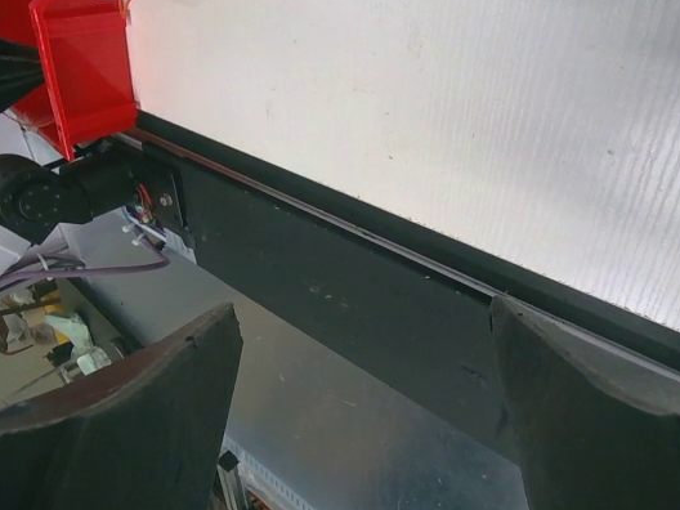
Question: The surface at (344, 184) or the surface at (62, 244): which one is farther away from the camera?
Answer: the surface at (62, 244)

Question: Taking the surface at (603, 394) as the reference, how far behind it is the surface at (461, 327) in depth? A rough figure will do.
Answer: 27 cm

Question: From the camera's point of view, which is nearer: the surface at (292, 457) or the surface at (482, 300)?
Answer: the surface at (482, 300)

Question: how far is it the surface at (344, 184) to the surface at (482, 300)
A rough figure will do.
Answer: 13 cm

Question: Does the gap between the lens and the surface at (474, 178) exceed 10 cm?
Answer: yes

